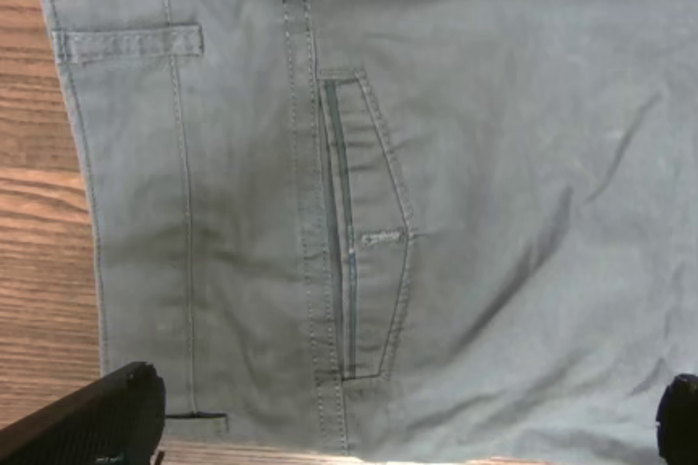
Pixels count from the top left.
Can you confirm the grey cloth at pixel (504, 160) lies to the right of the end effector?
Yes.
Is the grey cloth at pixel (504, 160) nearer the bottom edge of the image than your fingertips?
No.
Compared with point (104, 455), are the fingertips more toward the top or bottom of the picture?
Top.
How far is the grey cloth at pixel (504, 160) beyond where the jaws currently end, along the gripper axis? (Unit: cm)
16.1cm.
